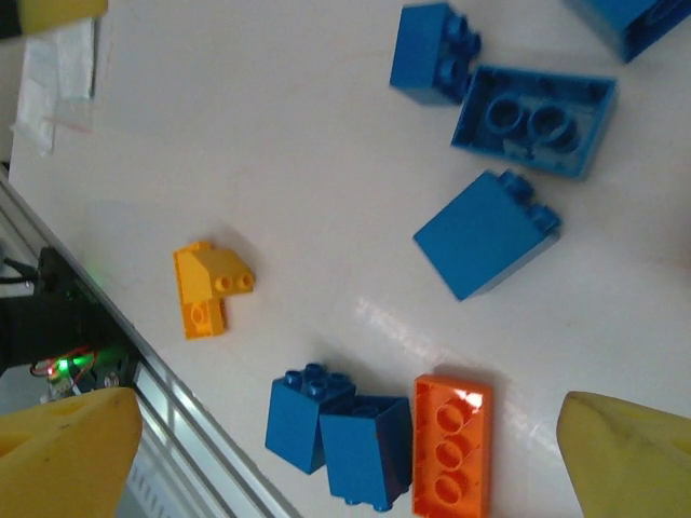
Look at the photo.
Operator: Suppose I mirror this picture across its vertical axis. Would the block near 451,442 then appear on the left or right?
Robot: left
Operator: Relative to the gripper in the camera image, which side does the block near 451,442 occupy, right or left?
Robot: right
